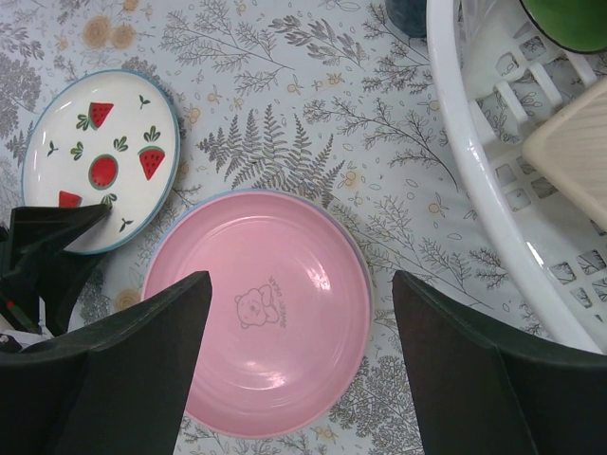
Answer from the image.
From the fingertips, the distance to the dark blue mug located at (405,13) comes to 9.8 in.
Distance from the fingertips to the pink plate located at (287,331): 7.1 in.
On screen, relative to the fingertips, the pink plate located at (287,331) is lower.
